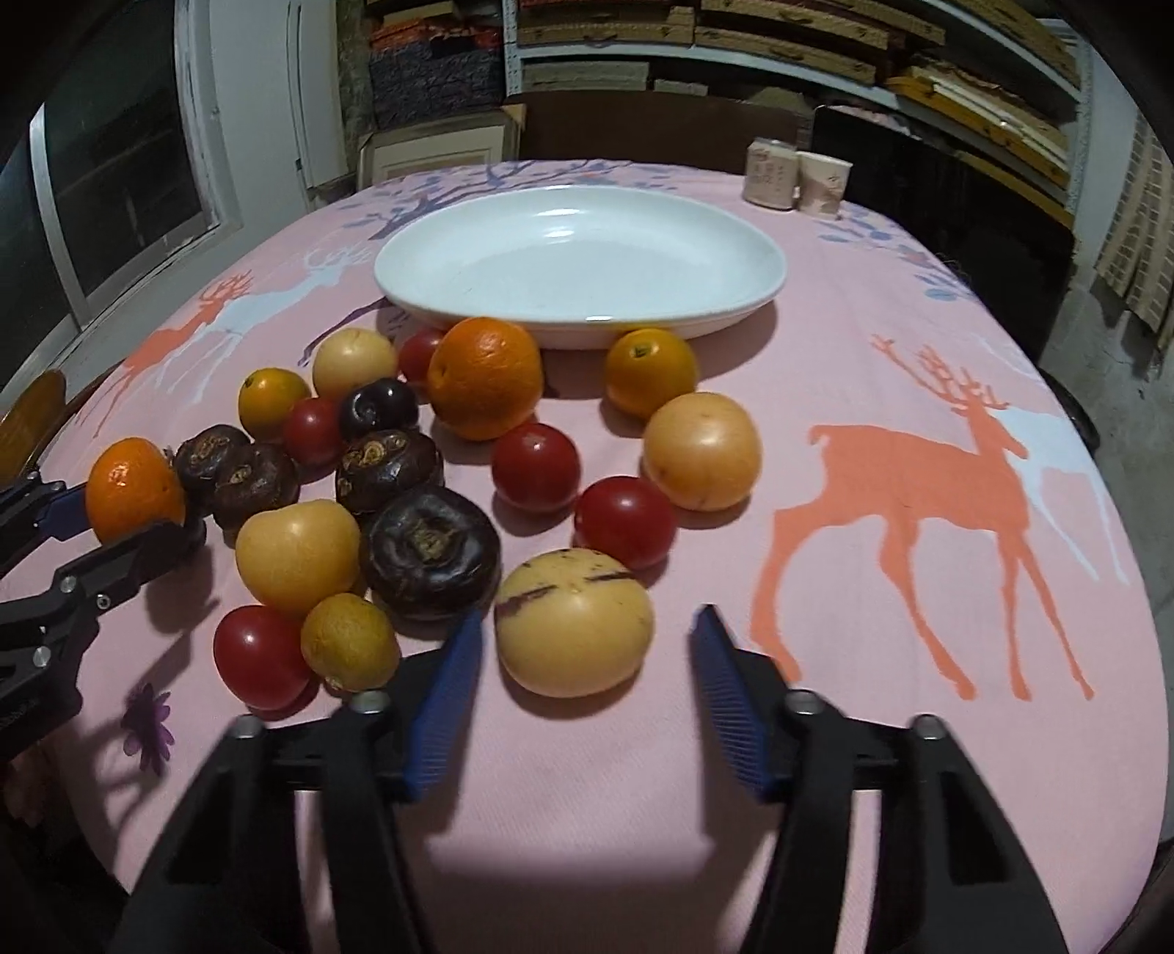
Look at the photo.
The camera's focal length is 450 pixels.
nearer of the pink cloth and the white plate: The pink cloth
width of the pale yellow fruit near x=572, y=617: 3.8cm
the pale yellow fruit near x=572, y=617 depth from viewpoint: 9.9cm
